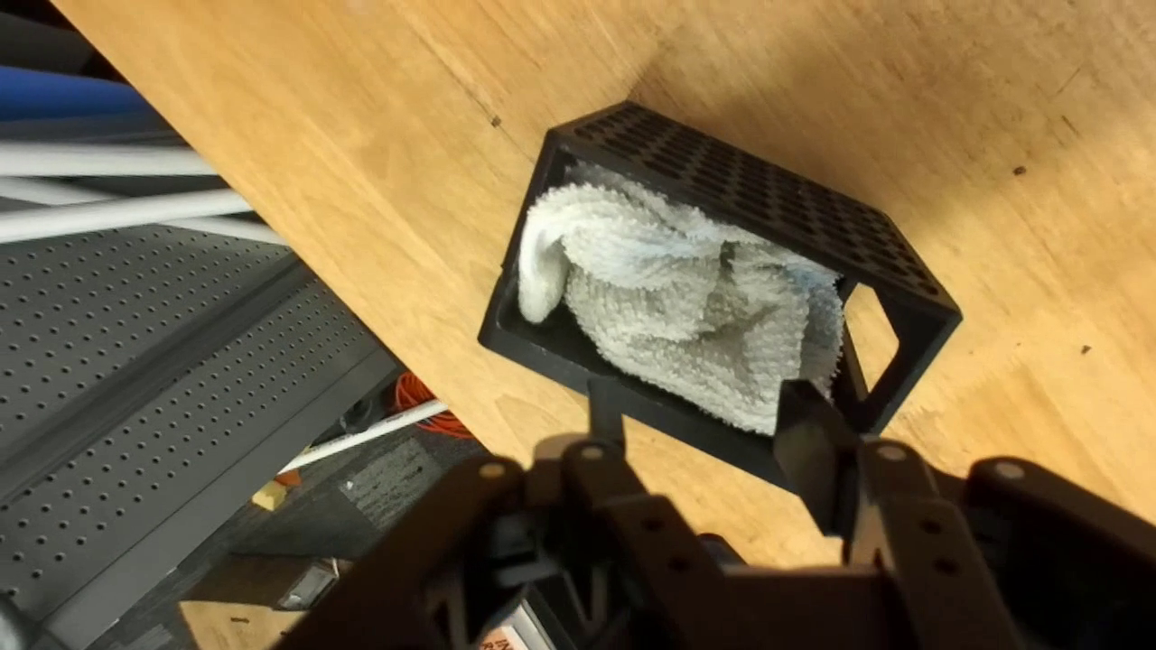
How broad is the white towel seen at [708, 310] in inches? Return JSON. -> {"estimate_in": 2.3}
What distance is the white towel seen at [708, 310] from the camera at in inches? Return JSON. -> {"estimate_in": 8.8}
